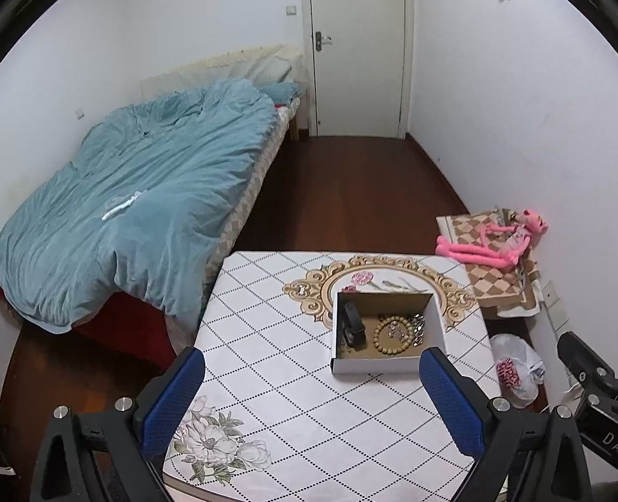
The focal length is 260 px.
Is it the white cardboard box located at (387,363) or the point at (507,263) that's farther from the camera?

The point at (507,263).

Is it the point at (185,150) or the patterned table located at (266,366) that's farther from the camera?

The point at (185,150).

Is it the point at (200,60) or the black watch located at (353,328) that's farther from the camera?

The point at (200,60).

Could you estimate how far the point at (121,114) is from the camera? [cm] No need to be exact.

~142 cm.

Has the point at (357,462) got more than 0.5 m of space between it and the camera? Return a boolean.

False

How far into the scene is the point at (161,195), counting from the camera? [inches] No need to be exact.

~20 in.

